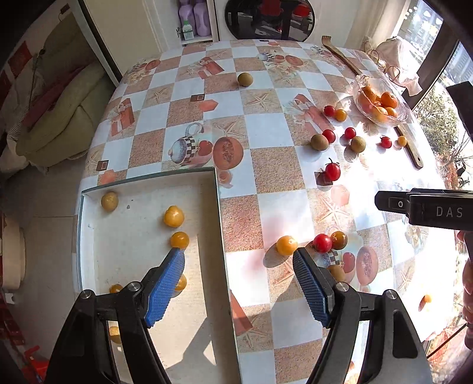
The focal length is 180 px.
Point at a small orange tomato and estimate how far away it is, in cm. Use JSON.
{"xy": [179, 239], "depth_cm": 18.9}
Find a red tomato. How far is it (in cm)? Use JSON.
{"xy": [322, 242], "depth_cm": 18.4}
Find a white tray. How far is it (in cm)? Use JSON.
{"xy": [122, 243], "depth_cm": 20.6}
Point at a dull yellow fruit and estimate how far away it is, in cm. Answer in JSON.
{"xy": [109, 201], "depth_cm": 20.3}
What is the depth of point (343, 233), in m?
0.19
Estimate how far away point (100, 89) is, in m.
0.67
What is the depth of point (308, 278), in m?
0.09
